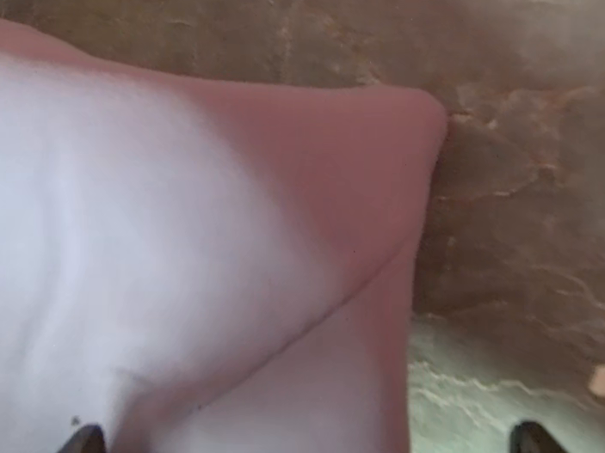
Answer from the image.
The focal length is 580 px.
### which of the surface at column 363, row 14 and the surface at column 588, row 328 does the camera see from farther away
The surface at column 363, row 14, it's more distant.

### How far off is the surface at column 81, row 403 from whoever took this picture?
That's 10.0 centimetres.

### How far would I have to move to get from the surface at column 363, row 14 to the surface at column 522, row 314 in a straight line?
They're about 8.2 centimetres apart.

